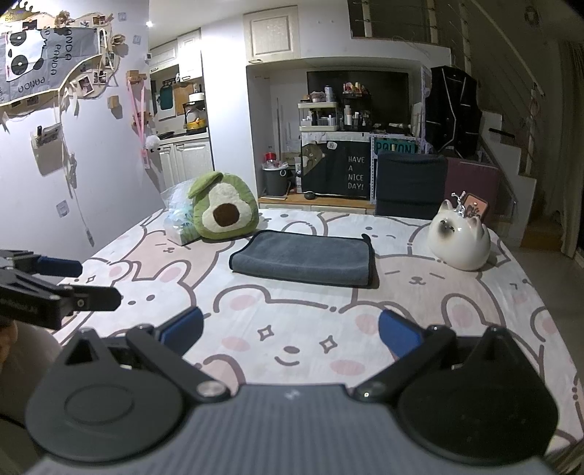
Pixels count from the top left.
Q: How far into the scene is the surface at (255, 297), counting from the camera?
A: 19.7 inches
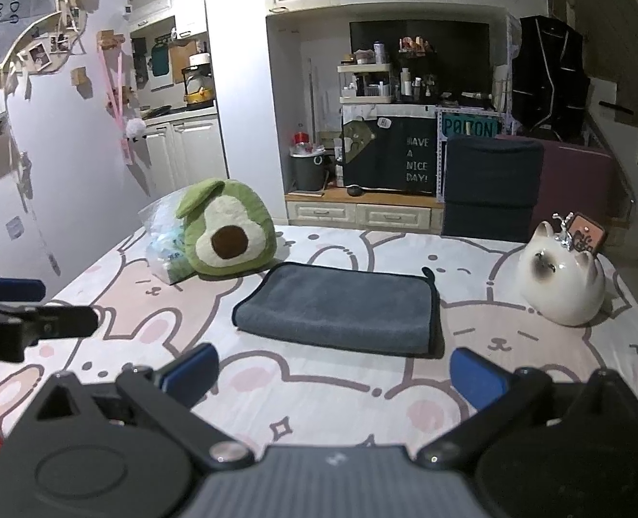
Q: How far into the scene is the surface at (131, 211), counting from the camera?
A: 48.9 inches
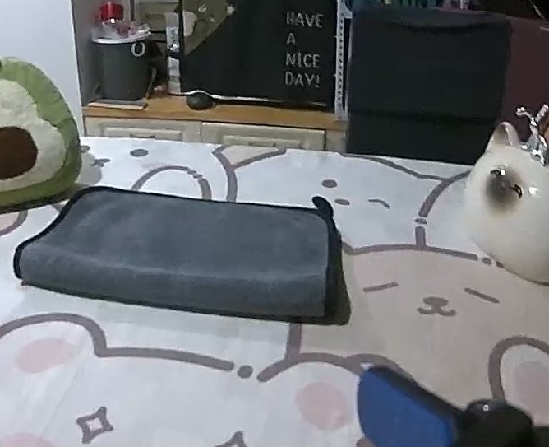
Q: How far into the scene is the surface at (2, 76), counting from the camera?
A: 25.7 inches
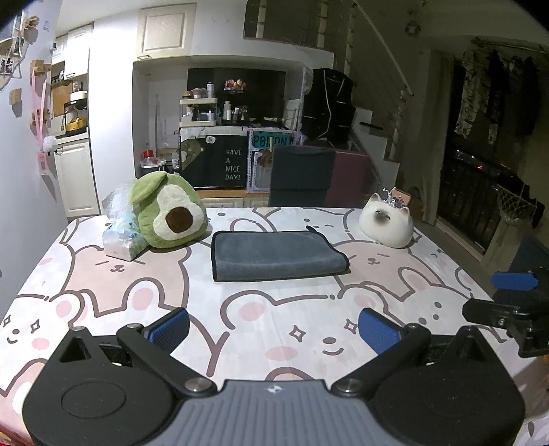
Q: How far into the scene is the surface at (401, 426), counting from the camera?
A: 1.6 inches
